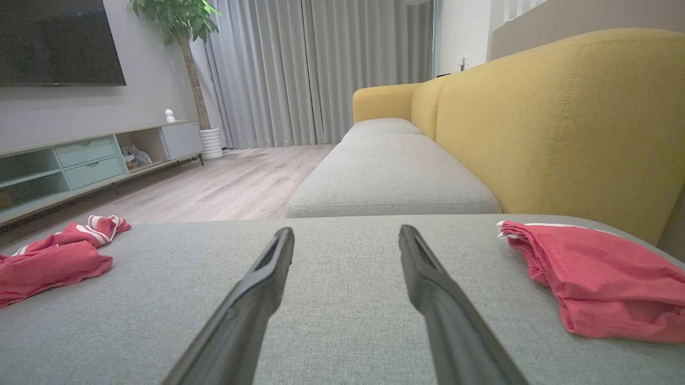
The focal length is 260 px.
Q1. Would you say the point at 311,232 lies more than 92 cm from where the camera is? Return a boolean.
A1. False

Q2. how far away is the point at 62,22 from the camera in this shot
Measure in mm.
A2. 1751 mm.

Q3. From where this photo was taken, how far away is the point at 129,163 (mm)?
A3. 2217 mm.

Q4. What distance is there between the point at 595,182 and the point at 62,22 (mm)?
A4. 3121 mm.

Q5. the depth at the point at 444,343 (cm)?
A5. 6.5 cm.

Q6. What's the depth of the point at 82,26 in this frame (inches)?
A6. 74.4 in.

